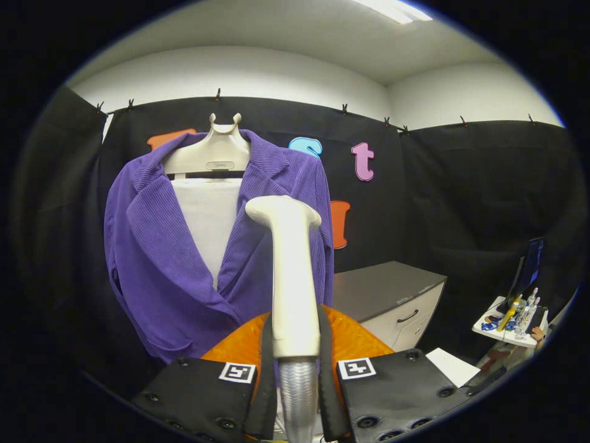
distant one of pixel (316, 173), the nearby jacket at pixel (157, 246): Pixel (316, 173)
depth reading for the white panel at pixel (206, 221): 32 cm
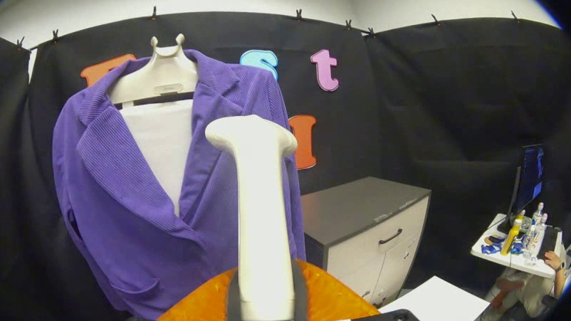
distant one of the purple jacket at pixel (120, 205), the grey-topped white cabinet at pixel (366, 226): The grey-topped white cabinet
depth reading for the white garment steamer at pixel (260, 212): 13 cm
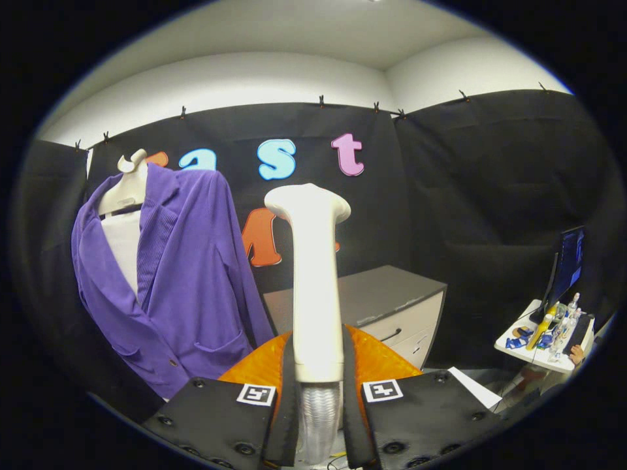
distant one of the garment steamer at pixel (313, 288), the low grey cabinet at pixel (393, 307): The low grey cabinet
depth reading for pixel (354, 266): 124 cm
